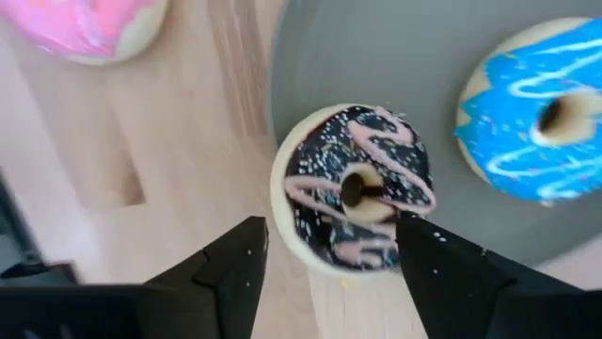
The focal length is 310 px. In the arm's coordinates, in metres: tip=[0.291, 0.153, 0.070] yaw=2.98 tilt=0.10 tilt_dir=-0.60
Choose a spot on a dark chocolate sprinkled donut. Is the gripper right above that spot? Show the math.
Dark chocolate sprinkled donut: pixel (353, 188)
Going straight down, the gripper lands at: (331, 206)
Error right in the picture ≈ 0.010 m
Error up in the picture ≈ 0.004 m
Picture right, in the arm's axes = (cos(yaw), sin(yaw)) = (cos(2.98), sin(2.98)) = (-0.987, 0.161)
Picture up, in the arm's axes = (-sin(yaw), cos(yaw)) = (-0.161, -0.987)
Move = error right * picture right + error up * picture up = 0.010 * (-0.987, 0.161) + 0.004 * (-0.161, -0.987) = (-0.011, -0.002) m
Target = tip + move = (0.291, 0.153) + (-0.011, -0.002) = (0.280, 0.151) m
Length of the move = sqrt((-0.011)^2 + (-0.002)^2) = 0.011 m
Lined up (within 0.02 m)? 0.011 < 0.02, so yes
